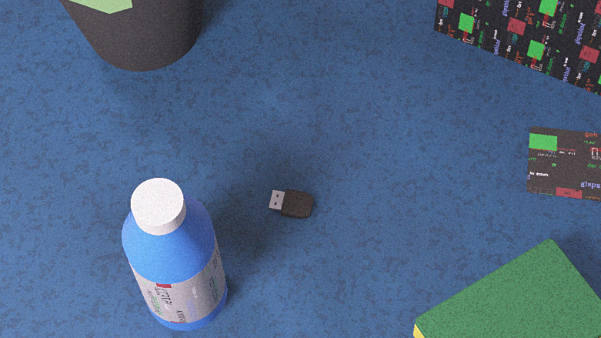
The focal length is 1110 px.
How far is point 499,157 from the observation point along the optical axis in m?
0.794

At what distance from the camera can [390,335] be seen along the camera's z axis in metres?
0.734

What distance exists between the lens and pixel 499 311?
2.331 ft

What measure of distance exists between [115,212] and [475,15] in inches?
11.58

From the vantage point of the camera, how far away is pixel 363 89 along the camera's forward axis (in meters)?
0.823

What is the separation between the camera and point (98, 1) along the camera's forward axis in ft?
2.032

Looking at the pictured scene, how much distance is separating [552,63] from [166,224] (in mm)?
335

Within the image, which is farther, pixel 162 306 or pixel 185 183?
pixel 185 183

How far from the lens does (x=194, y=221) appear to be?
0.651 meters

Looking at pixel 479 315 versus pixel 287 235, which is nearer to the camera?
pixel 479 315

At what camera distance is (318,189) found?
2.579 feet

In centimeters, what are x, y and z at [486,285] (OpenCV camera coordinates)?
(12.0, 7.5, 71.9)

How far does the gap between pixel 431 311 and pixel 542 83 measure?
21.1 cm

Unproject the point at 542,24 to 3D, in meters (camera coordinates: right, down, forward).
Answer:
(0.169, -0.101, 0.777)

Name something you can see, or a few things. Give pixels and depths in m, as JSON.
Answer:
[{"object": "sponge", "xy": [519, 312], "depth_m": 0.710}, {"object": "plug", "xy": [292, 203], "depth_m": 0.773}, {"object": "bottle", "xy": [174, 256], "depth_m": 0.647}]

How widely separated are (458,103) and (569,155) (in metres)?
0.088

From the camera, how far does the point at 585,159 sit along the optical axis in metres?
0.790
